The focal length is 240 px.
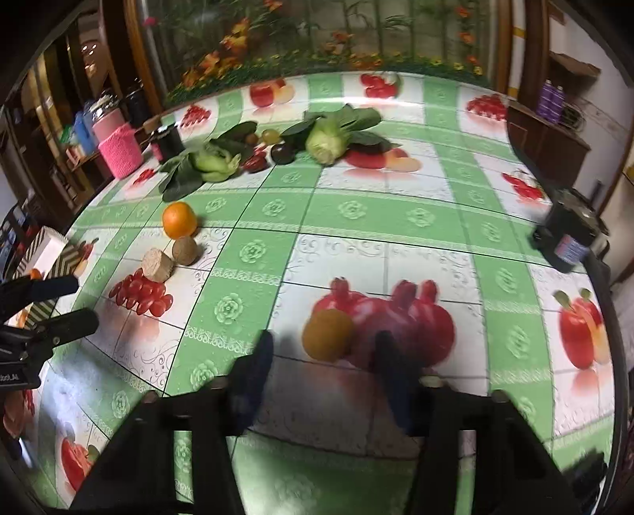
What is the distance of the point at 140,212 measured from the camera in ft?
0.802

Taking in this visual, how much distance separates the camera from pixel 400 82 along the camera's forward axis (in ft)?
0.951

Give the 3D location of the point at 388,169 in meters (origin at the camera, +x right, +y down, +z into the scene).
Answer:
(0.070, -0.109, 0.236)

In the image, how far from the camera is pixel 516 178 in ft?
0.749

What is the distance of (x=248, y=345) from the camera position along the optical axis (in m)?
0.136

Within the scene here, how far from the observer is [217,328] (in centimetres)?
14.3

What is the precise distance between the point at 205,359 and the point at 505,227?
0.860 feet

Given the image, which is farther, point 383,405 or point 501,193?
point 501,193

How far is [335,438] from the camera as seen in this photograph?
0.102 meters

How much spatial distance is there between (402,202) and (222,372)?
191 millimetres

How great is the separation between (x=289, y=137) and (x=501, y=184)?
256 millimetres

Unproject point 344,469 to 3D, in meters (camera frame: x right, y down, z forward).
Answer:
(0.011, 0.097, 0.091)

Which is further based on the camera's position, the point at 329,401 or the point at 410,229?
the point at 410,229

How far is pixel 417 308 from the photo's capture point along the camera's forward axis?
0.462ft

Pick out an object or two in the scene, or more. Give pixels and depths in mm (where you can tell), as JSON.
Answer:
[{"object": "black box", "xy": [571, 234]}, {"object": "small yellow-orange fruit", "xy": [327, 335], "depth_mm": 114}]

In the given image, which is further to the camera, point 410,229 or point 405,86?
point 405,86

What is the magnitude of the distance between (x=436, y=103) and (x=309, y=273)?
14.38 inches

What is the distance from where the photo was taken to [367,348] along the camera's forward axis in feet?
0.426
